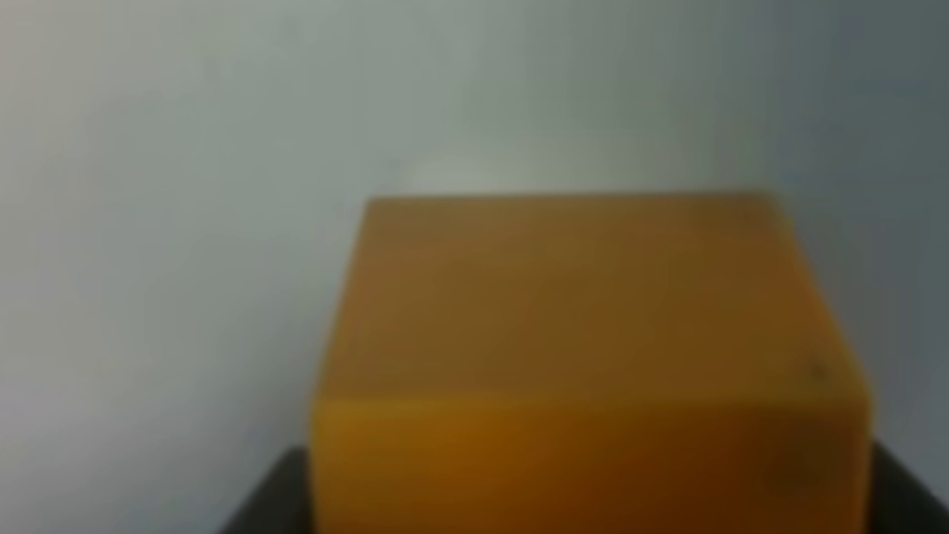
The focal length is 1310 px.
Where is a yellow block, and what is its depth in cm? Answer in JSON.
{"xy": [591, 448], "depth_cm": 10.2}
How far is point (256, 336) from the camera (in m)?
0.138
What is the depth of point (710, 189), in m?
0.136
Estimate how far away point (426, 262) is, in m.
0.121
